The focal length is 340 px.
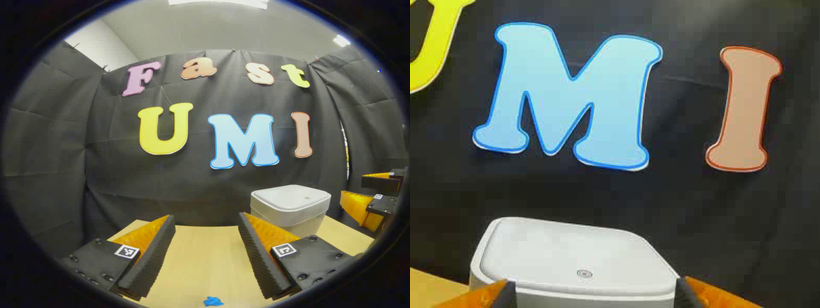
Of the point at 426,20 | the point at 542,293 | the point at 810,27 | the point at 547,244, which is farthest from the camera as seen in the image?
the point at 810,27

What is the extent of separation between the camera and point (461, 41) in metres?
0.621

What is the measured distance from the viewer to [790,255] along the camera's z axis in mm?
688

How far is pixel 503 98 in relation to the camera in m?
0.617

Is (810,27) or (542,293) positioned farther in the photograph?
(810,27)

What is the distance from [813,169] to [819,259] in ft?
0.822

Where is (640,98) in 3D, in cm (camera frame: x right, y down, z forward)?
(4.9, -12.1, 63.8)

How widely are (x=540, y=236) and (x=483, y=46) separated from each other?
479 millimetres

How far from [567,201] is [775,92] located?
1.734 ft

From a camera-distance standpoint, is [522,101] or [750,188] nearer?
[522,101]

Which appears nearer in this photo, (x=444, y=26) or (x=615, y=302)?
(x=615, y=302)

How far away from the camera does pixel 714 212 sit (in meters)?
0.700

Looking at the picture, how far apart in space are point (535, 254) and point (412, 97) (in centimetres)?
53.6

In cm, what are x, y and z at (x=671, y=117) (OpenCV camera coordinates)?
(11.4, -8.3, 66.3)

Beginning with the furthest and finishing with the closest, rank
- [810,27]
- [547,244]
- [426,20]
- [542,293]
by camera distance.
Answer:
[810,27], [426,20], [547,244], [542,293]

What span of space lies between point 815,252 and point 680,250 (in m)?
0.338

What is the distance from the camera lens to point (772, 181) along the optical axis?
27.67 inches

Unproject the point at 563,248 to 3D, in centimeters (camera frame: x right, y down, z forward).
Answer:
(-5.4, 11.7, 34.6)

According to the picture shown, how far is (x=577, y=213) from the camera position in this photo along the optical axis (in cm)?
67.0

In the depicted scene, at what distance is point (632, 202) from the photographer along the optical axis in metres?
0.678

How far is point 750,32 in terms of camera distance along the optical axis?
0.666 m

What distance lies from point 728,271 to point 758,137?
14.15 inches

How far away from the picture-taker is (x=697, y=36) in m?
0.656
